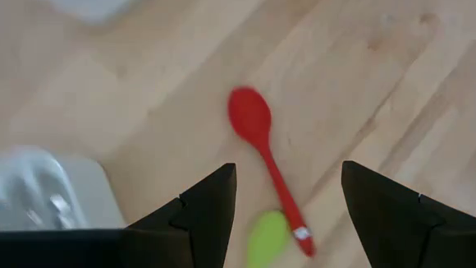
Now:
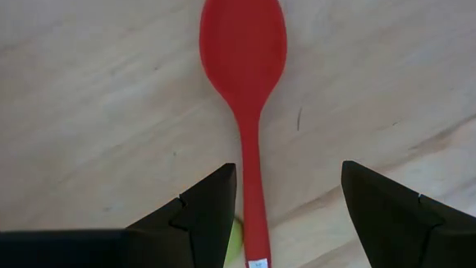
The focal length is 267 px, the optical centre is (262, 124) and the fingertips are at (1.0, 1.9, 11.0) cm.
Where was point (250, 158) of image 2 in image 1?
[272, 168]
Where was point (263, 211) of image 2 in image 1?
[292, 200]
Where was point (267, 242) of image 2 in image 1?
[301, 219]
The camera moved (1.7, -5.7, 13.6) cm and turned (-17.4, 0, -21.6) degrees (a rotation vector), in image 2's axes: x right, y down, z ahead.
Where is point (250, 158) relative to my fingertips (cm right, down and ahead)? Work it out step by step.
Match in image 1: (272, 168)
Lens distortion: small
With the camera's turn undone = (272, 168) rotated by (17.4, 0, 21.6) degrees = (270, 89)
Parallax in y = 89 − 158 = -69 px
Pixels from centre = 89 − 124 = -35 px
Depth = (focal length × move down − pixels from centre × move ahead) / parallax = (267 × (-5.7) − (-35) × 13.6) / (-69) = (-1521.9 − (-476)) / (-69) = -1045.9 / (-69) = 15.2 cm
Right of the camera = (x − centre x) × depth / focal length = (250 − 262) × 15.2 / 267 = -0.7 cm
Down from the camera = (y − centre y) × depth / focal length = (158 − 124) × 15.2 / 267 = 1.9 cm
From the fingertips = (right, down, depth) − fingertips = (-0.7, 1.9, 15.2) − (1.0, 1.9, 11.0) = (-1.7, 0.0, 4.2) cm
Would closing now pinch that exact spot? no
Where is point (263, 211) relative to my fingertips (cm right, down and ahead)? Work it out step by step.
Match in image 1: (292, 200)
Lens distortion: small
With the camera's turn undone = (292, 200) rotated by (17.4, 0, 21.6) degrees = (277, 124)
Parallax in y = 124 − 211 = -87 px
Pixels from centre = 124 − 124 = 0 px
Depth = (focal length × move down − pixels from centre × move ahead) / parallax = (267 × (-5.7) − 0 × 13.6) / (-87) = (-1521.9 − 0) / (-87) = -1521.9 / (-87) = 17.5 cm
Right of the camera = (x − centre x) × depth / focal length = (263 − 262) × 17.5 / 267 = 0.1 cm
Down from the camera = (y − centre y) × depth / focal length = (211 − 124) × 17.5 / 267 = 5.7 cm
From the fingertips = (right, down, depth) − fingertips = (0.1, 5.7, 17.5) − (1.0, 1.9, 11.0) = (-0.9, 3.8, 6.5) cm
Would closing now pinch that exact spot? no
